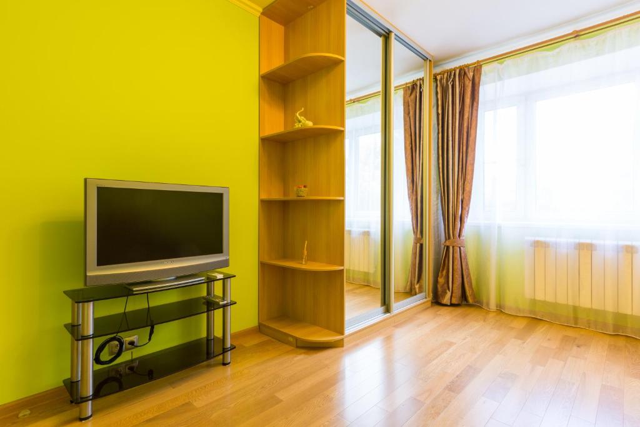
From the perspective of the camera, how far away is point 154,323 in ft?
5.72

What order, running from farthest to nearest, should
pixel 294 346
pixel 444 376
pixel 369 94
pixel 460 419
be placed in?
1. pixel 369 94
2. pixel 294 346
3. pixel 444 376
4. pixel 460 419

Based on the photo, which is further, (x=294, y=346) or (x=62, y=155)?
(x=294, y=346)

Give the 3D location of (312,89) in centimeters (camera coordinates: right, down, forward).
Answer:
(-6, -100, 261)

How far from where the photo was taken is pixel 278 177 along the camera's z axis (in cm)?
281

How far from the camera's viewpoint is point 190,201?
2004mm

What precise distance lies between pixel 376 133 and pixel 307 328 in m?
1.78

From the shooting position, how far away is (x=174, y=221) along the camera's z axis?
6.33ft

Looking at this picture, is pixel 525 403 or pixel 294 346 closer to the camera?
pixel 525 403

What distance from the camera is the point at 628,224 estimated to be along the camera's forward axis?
257 cm

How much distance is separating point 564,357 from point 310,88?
8.92 ft

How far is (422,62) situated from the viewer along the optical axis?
3469mm

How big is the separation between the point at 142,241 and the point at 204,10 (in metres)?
1.71

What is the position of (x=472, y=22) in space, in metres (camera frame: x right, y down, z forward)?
(1.35, -1.69, 2.86)

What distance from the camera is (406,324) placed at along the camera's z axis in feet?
9.46

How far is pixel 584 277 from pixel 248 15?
355 cm

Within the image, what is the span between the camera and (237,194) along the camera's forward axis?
2516 millimetres

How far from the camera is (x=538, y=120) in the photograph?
296 centimetres

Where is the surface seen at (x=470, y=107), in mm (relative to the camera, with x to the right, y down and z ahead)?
(1553, -1093, 3324)

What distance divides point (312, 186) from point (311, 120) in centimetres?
54

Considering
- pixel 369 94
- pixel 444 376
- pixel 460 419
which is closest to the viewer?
pixel 460 419

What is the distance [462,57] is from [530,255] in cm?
216

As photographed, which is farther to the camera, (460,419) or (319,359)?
(319,359)
